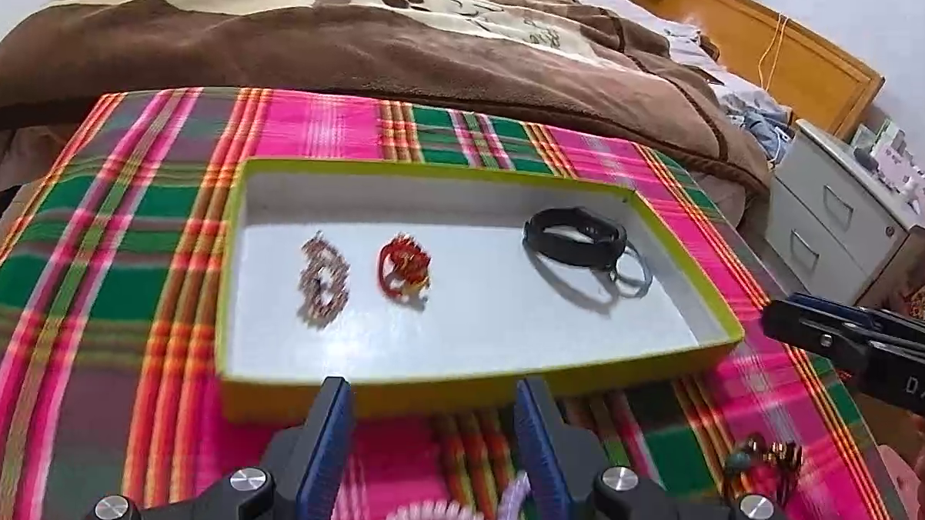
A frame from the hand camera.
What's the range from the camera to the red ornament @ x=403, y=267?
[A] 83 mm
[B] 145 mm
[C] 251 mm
[C] 251 mm
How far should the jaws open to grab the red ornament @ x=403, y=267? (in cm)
2.9 cm
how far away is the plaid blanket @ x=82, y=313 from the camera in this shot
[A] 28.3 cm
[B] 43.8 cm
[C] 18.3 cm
[C] 18.3 cm
